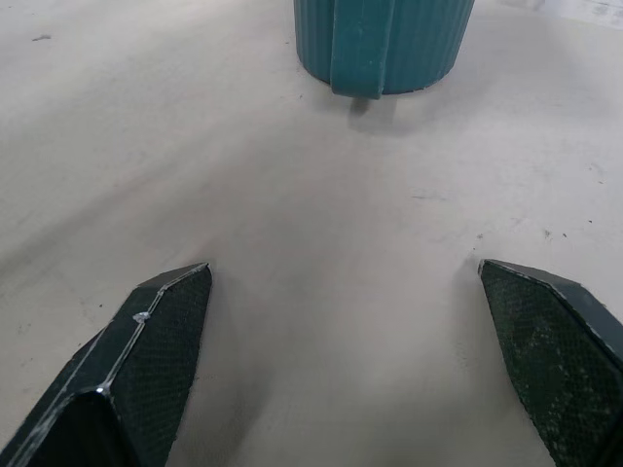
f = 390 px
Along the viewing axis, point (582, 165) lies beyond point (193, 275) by 42 mm.
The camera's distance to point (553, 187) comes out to 120 mm.
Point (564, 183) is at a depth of 121 mm.
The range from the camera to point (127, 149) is 134 mm.
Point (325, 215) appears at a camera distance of 114 mm.
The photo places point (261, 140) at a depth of 134 mm.
